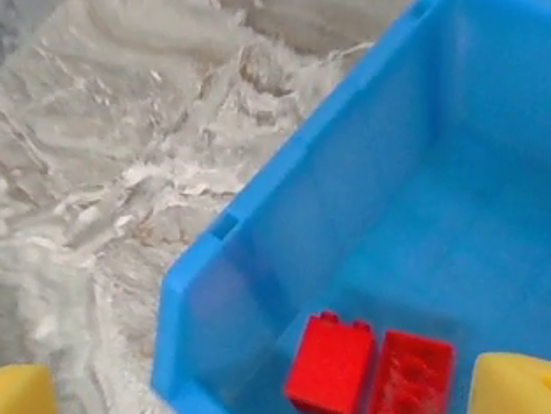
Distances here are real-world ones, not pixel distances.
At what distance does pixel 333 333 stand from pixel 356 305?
4.1 cm

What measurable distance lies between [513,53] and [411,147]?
7.2 cm

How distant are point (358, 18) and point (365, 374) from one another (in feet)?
0.814

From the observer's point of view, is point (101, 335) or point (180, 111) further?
point (180, 111)

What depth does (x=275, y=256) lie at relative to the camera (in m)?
0.310

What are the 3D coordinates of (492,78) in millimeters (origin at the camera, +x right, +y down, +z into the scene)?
(110, -66, 348)

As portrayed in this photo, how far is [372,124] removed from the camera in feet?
1.045

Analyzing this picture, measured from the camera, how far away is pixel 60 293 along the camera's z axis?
0.407m

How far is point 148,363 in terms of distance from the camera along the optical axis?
376mm

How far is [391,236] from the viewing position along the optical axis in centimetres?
38.0

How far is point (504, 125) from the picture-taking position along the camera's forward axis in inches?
14.67

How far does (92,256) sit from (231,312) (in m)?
0.144

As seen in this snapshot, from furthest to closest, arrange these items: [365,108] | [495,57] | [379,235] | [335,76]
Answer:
1. [335,76]
2. [379,235]
3. [495,57]
4. [365,108]

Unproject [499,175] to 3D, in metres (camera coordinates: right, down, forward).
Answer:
(0.123, -0.018, 0.383)

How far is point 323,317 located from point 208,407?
0.233 feet

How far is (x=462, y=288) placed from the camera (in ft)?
1.177

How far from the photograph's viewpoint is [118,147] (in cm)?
45.1

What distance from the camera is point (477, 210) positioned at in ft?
1.234

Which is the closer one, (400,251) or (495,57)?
(495,57)

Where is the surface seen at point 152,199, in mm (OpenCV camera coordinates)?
(-76, -5, 425)

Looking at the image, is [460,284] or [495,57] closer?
[495,57]

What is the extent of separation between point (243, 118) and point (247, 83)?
0.029 meters

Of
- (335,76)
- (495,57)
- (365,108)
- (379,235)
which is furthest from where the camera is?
(335,76)
